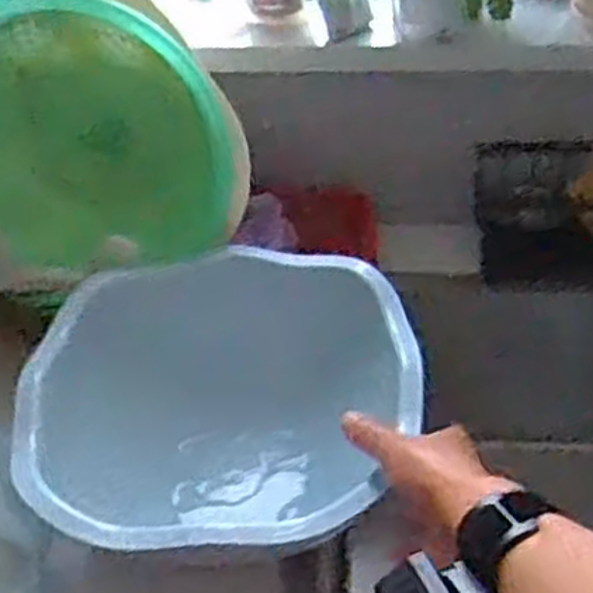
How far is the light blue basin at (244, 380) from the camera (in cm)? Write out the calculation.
Opposite edges: (13, 405), (425, 405)
Actual size ≈ 29.6 cm
Size in pixels = 425 − 13 = 412 px
Focal length ≈ 970 px
Depth = focal length × actual size ÷ size in pixels = 970 × 29.6 ÷ 412 = 69.7 cm
